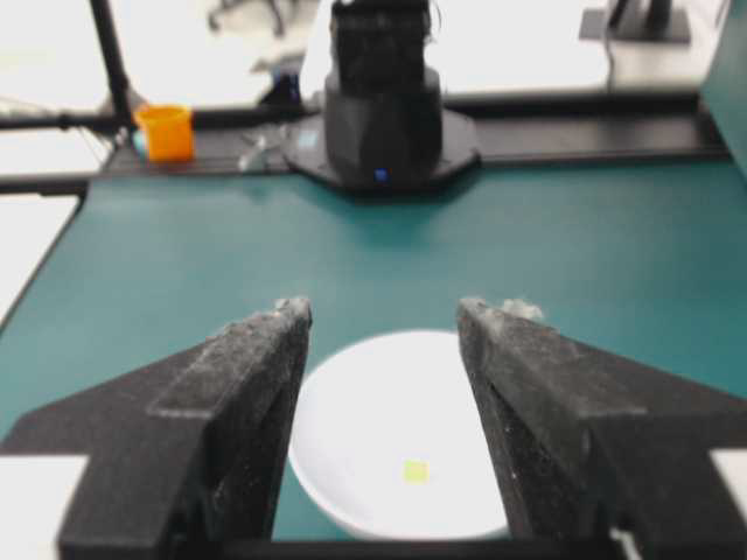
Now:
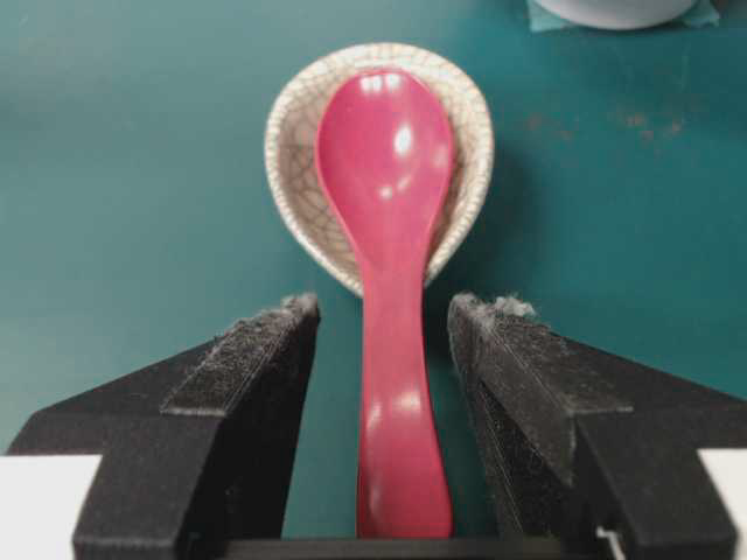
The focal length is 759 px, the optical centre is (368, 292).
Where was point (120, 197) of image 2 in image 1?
out of view
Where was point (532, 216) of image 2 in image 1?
out of view
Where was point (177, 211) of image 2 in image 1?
out of view
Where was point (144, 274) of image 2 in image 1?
out of view
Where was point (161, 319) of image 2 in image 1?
out of view
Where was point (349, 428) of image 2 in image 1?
out of view
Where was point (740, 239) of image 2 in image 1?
out of view
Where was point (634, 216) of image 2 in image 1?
out of view
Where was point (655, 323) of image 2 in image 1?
out of view
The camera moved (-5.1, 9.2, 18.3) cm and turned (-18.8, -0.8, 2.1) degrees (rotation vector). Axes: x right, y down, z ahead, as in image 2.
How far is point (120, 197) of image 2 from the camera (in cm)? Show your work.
In image 1: out of view, so can't triangulate
Depth ≈ 25.3 cm
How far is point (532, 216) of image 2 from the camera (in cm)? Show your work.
In image 1: out of view, so can't triangulate
Depth ≈ 23.6 cm
